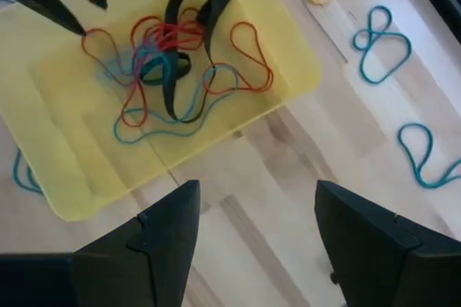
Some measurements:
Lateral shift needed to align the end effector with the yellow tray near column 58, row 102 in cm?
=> left 19.5
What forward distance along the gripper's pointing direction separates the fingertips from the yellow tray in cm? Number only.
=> 19.8
